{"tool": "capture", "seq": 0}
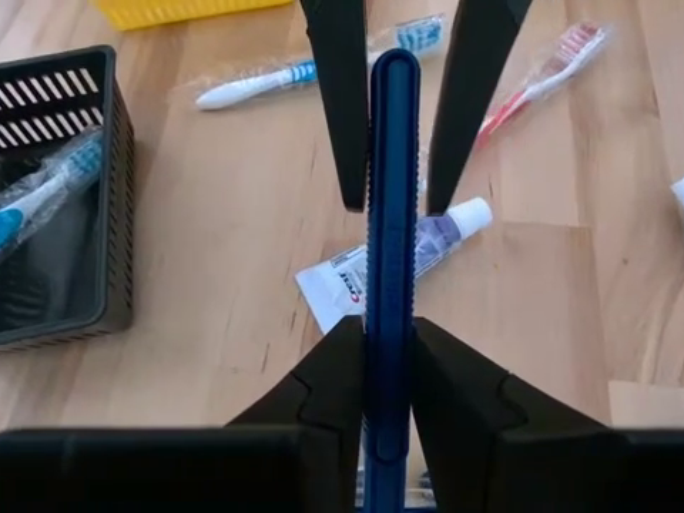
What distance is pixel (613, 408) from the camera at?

20.3cm

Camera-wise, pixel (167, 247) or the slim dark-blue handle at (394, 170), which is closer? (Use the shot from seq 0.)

The slim dark-blue handle at (394, 170)

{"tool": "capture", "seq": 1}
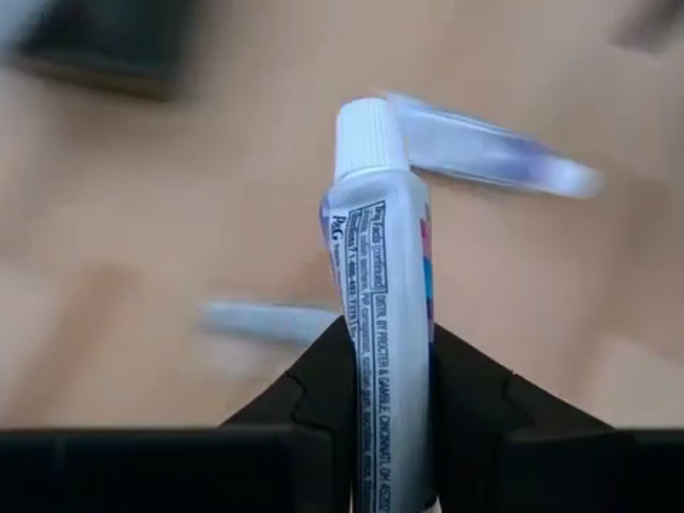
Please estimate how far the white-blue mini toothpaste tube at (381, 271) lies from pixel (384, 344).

1.3cm

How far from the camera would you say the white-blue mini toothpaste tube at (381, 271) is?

8.6cm

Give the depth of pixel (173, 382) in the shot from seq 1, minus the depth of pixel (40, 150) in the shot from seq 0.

-8.0cm

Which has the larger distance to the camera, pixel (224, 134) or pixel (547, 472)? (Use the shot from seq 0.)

Pixel (224, 134)

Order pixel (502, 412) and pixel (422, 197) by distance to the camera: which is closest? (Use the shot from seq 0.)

Pixel (502, 412)

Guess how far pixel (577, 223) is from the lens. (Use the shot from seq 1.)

22.1cm

